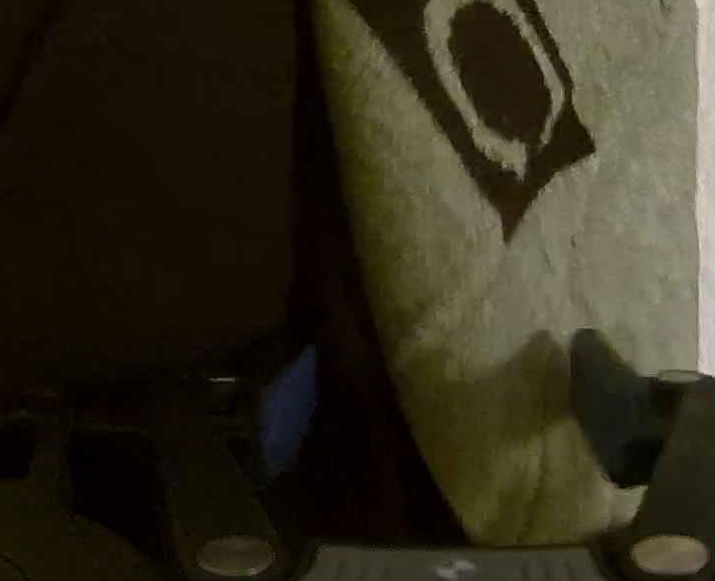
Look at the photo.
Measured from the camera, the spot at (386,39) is 0.142 m away.
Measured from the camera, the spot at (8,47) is 0.106 m away.
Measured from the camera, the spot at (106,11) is 0.112 m away.
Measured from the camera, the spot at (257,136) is 0.132 m away.
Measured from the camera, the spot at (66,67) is 0.109 m away.
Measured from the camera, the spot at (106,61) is 0.113 m away.
